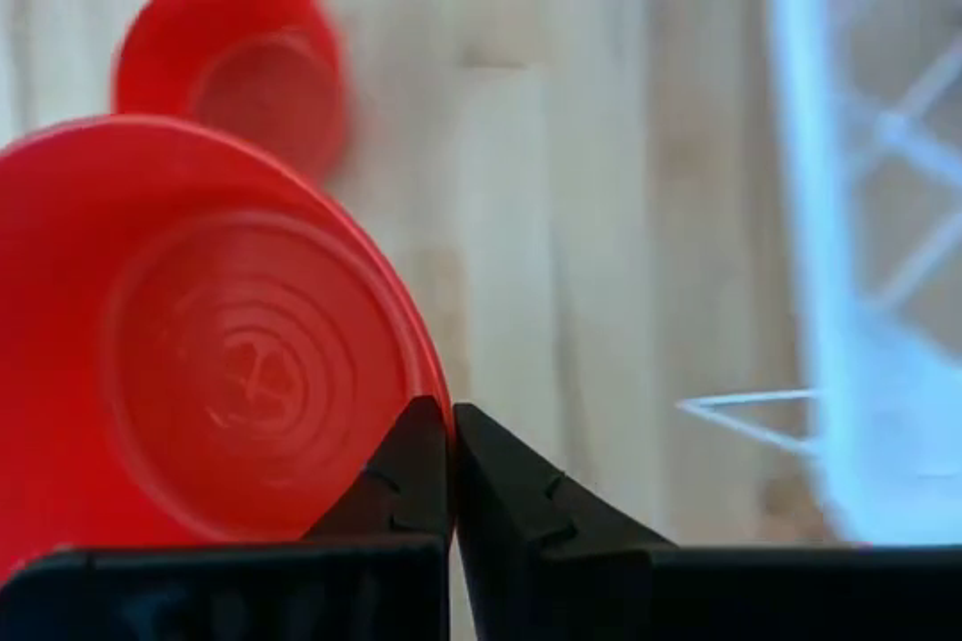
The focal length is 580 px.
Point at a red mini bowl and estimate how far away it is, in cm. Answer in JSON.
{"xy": [230, 64], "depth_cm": 31.4}
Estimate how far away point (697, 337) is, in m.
0.275
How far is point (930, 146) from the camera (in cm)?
25.6
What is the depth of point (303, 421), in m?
0.147
